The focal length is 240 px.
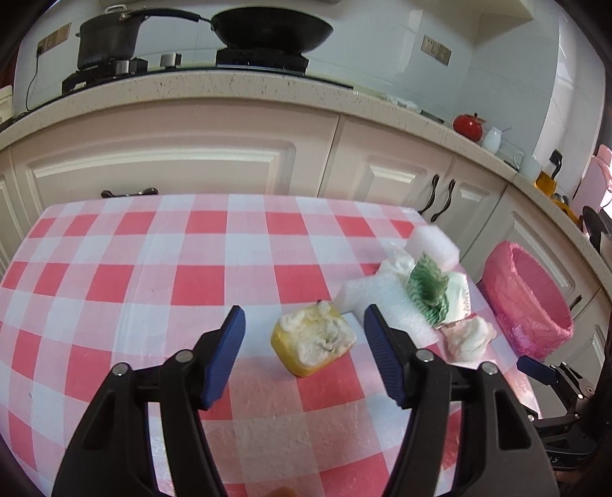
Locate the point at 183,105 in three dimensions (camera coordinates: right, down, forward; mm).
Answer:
(-177, -214, 264)

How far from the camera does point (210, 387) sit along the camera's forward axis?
2.60 inches

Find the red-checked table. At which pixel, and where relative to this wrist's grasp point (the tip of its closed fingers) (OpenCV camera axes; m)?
[153,267], offset (-0.175, -0.017, 0.101)

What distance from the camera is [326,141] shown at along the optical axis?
1.197ft

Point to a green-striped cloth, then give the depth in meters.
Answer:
(427, 285), 0.201 meters

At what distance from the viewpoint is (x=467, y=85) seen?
0.735 meters

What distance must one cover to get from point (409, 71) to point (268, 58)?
72.3 cm

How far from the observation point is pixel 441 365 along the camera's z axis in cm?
6.6

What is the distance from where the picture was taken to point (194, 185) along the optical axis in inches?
14.42

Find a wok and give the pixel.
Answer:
(271, 25)

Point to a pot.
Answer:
(107, 38)

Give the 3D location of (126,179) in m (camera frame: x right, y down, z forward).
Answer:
(-0.318, -0.129, 0.317)

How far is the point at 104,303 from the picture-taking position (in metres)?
0.179

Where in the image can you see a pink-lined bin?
(531, 298)

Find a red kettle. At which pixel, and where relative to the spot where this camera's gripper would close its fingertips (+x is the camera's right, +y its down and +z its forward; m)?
(467, 123), offset (0.653, -0.551, 0.548)

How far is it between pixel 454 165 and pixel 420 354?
53.6cm

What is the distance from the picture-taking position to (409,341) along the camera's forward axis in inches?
3.34

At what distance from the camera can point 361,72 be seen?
726 millimetres

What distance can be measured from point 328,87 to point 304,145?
0.110m

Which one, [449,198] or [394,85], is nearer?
[449,198]

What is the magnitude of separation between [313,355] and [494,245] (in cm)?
73.1

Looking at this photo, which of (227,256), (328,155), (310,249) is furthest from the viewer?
(328,155)

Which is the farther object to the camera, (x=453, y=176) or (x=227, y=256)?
(x=453, y=176)
